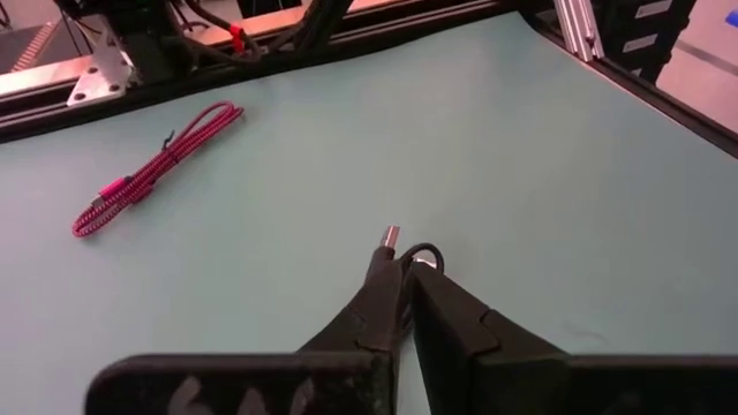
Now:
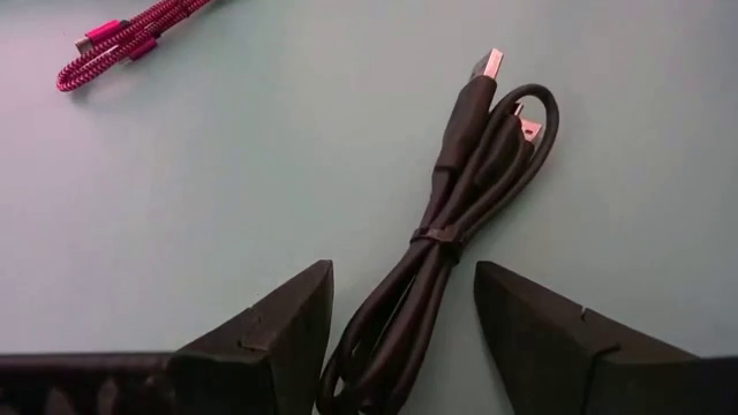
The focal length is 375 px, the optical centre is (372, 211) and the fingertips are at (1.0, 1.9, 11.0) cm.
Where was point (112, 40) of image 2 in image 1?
[119, 195]
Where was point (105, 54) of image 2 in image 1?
[113, 207]
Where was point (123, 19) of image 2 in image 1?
[128, 174]
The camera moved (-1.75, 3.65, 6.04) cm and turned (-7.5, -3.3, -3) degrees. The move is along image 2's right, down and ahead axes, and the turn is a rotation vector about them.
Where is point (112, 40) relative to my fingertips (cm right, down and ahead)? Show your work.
In image 1: (119, 195)
Lens distortion: small
Corrected for the turn = (119, 195) rotated by (7.5, 3.3, 3) degrees = (148, 134)
Parallax in y = 134 - 40 = 94 px
Pixels from centre = 134 - 211 = -77 px
Depth = (focal length * move down - pixels from centre * move ahead) / parallax = (375 * 3.65 - (-77) * 6.04) / 94 = (1368.75 - (-465.08)) / 94 = 1833.83 / 94 = 19.5 cm
Right of the camera ~ -13.7 cm
Down from the camera ~ -9.0 cm
From the fingertips = (right, down, depth) - fingertips = (-13.7, -9.0, 19.5) - (1.0, 1.9, 11.0) = (-14.7, -10.9, 8.5) cm
Would closing now pinch that exact spot? no
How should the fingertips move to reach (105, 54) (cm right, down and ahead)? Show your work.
In image 1: (113, 207)
Lens distortion: small
Corrected for the turn = (113, 207) rotated by (7.5, 3.3, 3) degrees = (143, 146)
Parallax in y = 146 - 54 = 92 px
Pixels from centre = 146 - 211 = -65 px
Depth = (focal length * move down - pixels from centre * move ahead) / parallax = (375 * 3.65 - (-65) * 6.04) / 92 = (1368.75 - (-392.6)) / 92 = 1761.35 / 92 = 19.1 cm
Right of the camera ~ -13.8 cm
Down from the camera ~ -8.1 cm
From the fingertips = (right, down, depth) - fingertips = (-13.8, -8.1, 19.1) - (1.0, 1.9, 11.0) = (-14.8, -10.0, 8.1) cm
Would closing now pinch that exact spot? no
